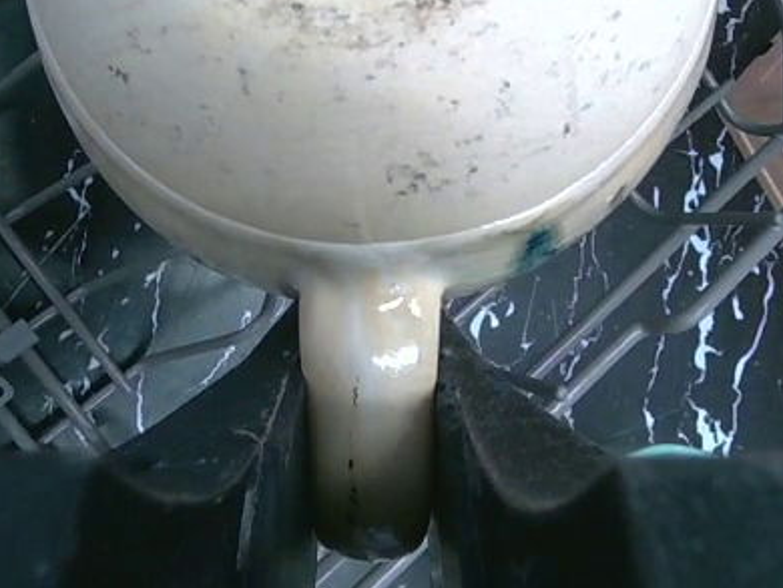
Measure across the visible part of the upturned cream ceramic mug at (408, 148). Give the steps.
True span ≈ 7.7 cm
Opposite edges: (85, 148), (663, 148)
Span in pixels = 663 − 85 = 578 px
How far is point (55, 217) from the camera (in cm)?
23.1
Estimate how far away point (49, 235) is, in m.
0.230
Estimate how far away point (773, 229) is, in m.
0.227
